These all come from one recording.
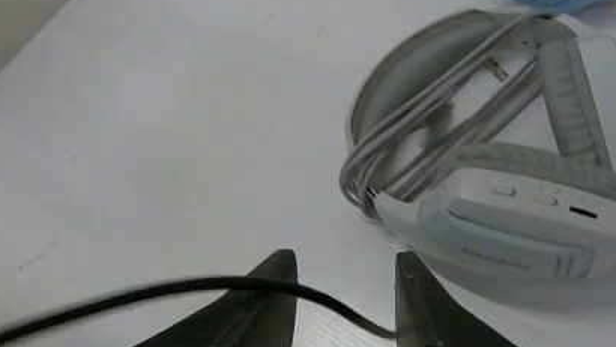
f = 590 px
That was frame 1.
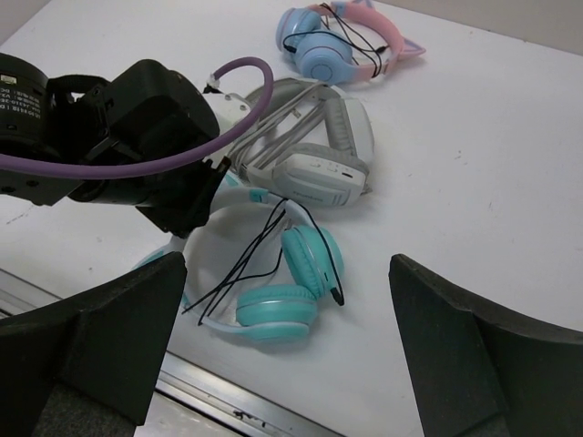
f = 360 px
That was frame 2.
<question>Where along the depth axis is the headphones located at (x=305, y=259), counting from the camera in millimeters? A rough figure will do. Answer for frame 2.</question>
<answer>389 mm</answer>
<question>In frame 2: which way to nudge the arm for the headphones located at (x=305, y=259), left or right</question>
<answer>right</answer>
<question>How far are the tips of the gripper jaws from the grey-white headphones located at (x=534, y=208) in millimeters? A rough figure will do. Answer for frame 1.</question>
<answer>171 mm</answer>
